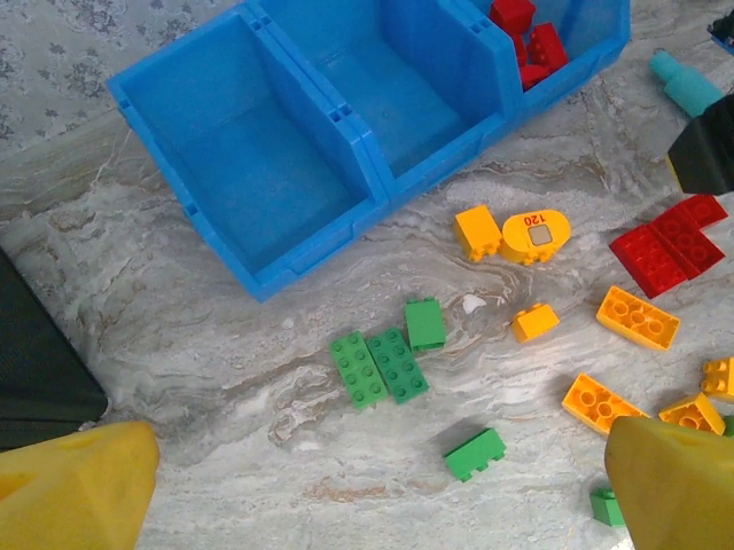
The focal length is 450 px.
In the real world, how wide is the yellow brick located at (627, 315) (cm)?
roughly 3.7 centimeters
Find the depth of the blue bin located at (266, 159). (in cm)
roughly 50.1 centimeters
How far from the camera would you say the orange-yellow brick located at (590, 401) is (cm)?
roughly 38.3 centimeters
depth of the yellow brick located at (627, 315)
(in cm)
roughly 40.3 centimeters
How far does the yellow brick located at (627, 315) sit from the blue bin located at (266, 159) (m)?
roughly 0.398 meters
